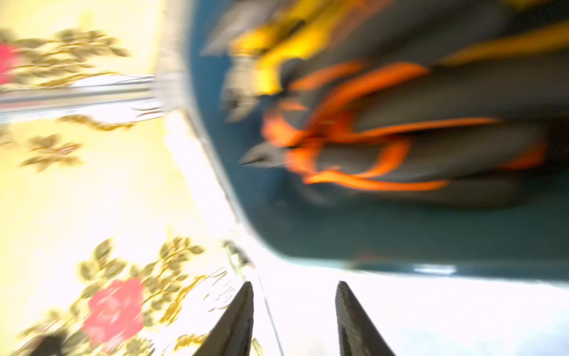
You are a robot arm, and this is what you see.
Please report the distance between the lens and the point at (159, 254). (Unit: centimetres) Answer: 46.8 centimetres
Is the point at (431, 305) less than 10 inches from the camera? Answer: yes
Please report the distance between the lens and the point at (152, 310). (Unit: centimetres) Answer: 45.3 centimetres
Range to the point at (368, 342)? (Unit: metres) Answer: 0.061 metres
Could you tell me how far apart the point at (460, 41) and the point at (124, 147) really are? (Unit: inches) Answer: 22.6 inches
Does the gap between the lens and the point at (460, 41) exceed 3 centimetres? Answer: yes
